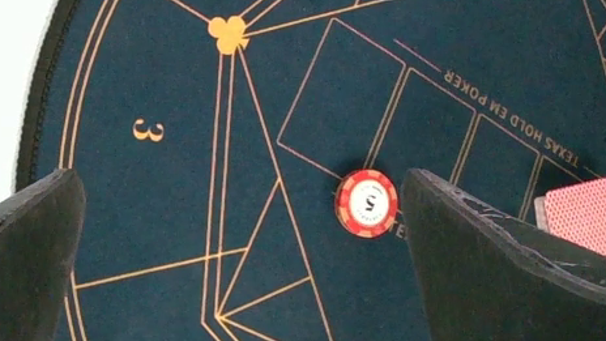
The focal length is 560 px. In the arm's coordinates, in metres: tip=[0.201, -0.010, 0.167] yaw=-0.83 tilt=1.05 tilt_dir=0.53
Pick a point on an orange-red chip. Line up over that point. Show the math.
Orange-red chip: pixel (366, 204)
Spot straight below the gripper: (137, 186)
Offset right in the image: about 0.134 m
Offset up in the image: about -0.010 m
Image right, in the arm's axes = (cos(yaw), sin(yaw)) = (cos(-0.83), sin(-0.83)) = (0.675, -0.738)
Image up, in the arm's axes = (-sin(yaw), cos(yaw)) = (0.738, 0.675)
Move = offset right * image right + offset up * image up = 0.134 * (0.675, -0.738) + (-0.010) * (0.738, 0.675) = (0.083, -0.106) m
New position = tip + move = (0.201, -0.010) + (0.083, -0.106) = (0.284, -0.116) m
Distance to move = sqrt(0.083^2 + (-0.106)^2) = 0.135 m
Already lined up (within 0.02 m)? 0.135 >= 0.02, so no
